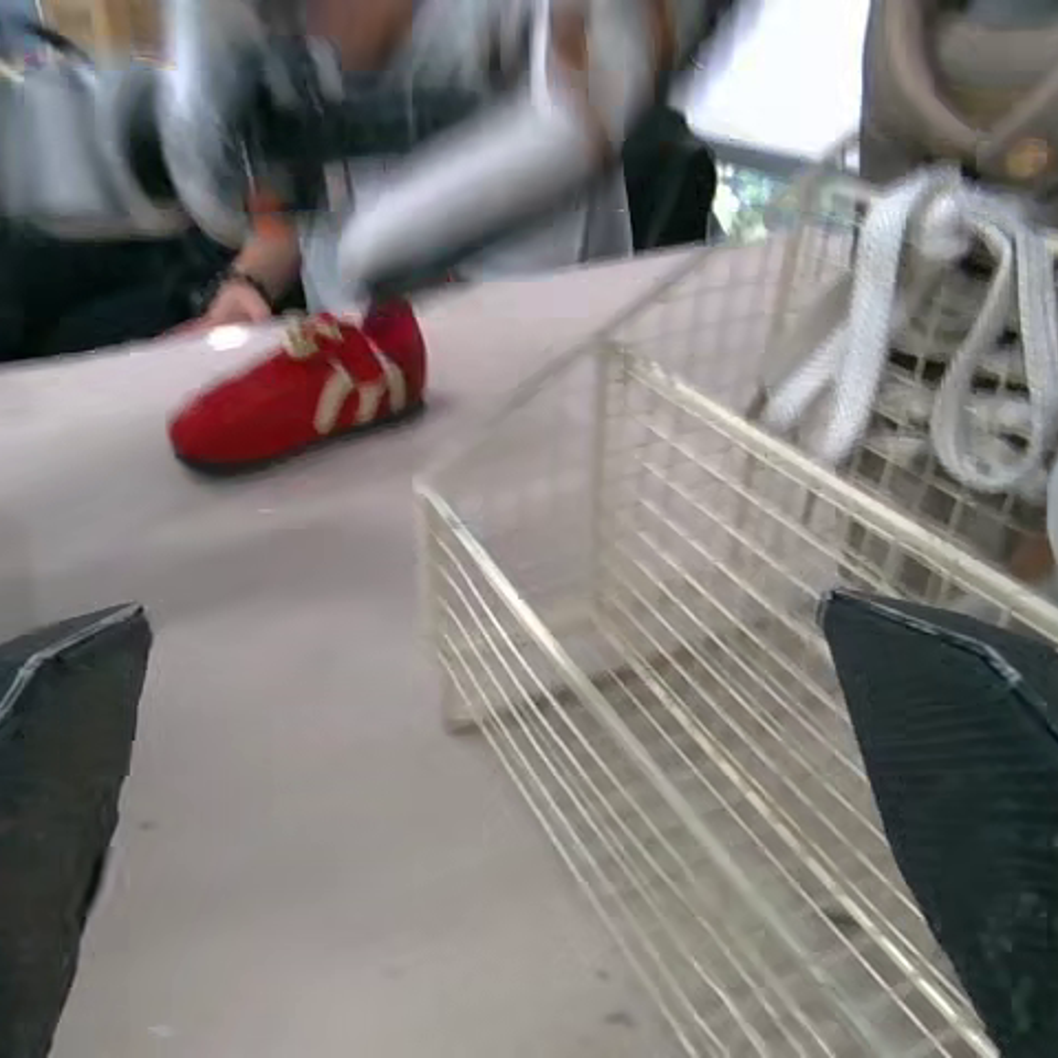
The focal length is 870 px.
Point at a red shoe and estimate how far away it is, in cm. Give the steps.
Location: (340, 380)
Opposite edges: (169, 431), (424, 346)
Size in pixels = √((424 - 169)² + (431 - 346)²) = 269 px
True size ≈ 15.3 cm
Depth = focal length × true size / size in pixels = 870 × 15.3 / 269 = 49.5 cm
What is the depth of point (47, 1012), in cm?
7.0
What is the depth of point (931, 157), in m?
0.209
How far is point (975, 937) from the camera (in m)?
0.071
